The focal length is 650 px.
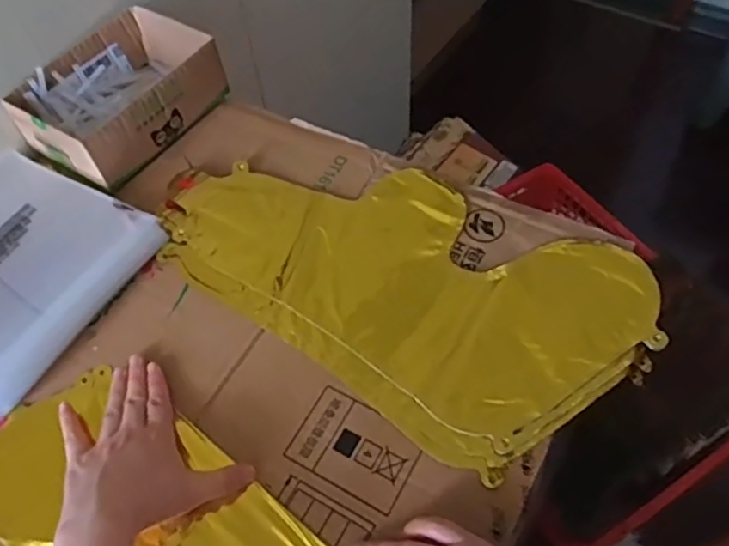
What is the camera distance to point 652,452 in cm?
74.5

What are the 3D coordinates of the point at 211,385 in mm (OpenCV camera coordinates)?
(-124, 92, 527)

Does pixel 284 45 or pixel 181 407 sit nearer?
pixel 181 407

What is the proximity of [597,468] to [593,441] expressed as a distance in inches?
1.16

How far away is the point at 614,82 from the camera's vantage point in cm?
184.4

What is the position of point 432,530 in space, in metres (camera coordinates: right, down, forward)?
(0.045, 0.169, 0.428)

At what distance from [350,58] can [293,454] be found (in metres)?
1.187

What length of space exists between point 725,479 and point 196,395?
114.6cm

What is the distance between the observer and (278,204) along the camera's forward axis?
2.014ft

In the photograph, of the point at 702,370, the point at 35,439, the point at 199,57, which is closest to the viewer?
the point at 35,439

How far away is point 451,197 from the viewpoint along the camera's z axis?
624mm

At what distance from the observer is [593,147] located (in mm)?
1987

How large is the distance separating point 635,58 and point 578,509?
4.726ft

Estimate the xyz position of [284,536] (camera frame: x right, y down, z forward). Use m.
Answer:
(-0.057, 0.186, 0.459)

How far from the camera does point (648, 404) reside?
76.2 centimetres

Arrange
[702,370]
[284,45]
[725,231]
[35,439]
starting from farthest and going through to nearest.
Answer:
[725,231] → [284,45] → [702,370] → [35,439]

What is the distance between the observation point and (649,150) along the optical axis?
6.192 ft

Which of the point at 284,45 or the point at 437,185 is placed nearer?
the point at 437,185

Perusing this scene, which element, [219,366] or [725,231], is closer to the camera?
[219,366]

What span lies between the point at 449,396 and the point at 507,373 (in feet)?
0.168

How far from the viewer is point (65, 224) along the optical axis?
609 mm

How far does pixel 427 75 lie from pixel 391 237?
53.74 inches

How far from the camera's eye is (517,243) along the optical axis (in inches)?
23.30
